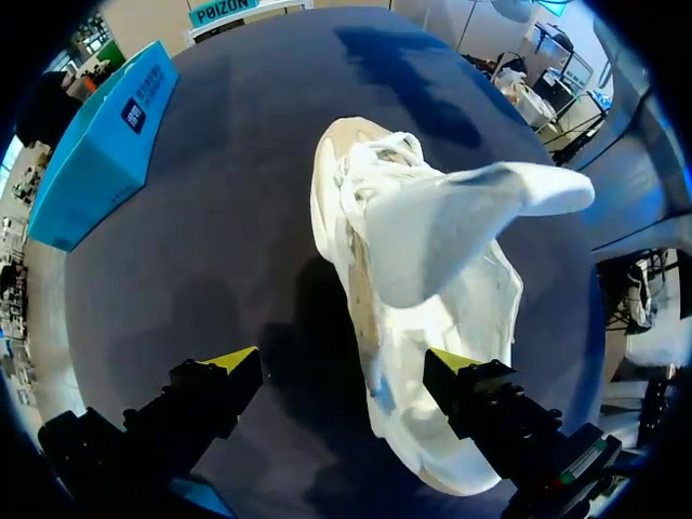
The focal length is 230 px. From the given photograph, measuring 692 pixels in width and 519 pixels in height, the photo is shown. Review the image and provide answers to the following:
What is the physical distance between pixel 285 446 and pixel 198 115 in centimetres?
45.0

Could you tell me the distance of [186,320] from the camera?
18.5 centimetres

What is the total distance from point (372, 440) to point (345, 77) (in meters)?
0.455

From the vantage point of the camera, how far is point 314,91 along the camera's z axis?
0.819 feet

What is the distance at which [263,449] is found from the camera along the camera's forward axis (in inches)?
6.28

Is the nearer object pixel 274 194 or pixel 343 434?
pixel 343 434

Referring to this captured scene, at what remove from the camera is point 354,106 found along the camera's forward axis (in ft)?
0.793

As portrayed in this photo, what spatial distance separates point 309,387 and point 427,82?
1.438ft

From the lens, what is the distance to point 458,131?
23.7 cm

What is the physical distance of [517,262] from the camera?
0.201m

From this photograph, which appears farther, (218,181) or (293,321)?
(218,181)

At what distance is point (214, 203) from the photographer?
211 mm

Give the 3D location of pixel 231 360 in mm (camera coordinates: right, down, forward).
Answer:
(-47, 40, 81)

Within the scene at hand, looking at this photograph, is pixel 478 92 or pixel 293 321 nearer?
pixel 293 321

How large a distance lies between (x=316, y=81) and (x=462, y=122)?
0.716 ft

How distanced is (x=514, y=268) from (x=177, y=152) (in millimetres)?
450

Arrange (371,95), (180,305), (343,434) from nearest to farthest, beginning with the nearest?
1. (343,434)
2. (180,305)
3. (371,95)

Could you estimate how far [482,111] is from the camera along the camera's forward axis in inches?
9.88

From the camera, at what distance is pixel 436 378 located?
0.289ft

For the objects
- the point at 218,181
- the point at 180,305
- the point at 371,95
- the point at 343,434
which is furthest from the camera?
the point at 371,95

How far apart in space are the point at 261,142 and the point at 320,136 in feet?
0.233

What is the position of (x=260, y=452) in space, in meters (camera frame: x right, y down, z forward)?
(-0.083, 0.187, 0.158)

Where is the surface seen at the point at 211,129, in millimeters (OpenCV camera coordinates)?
(-184, -188, 237)
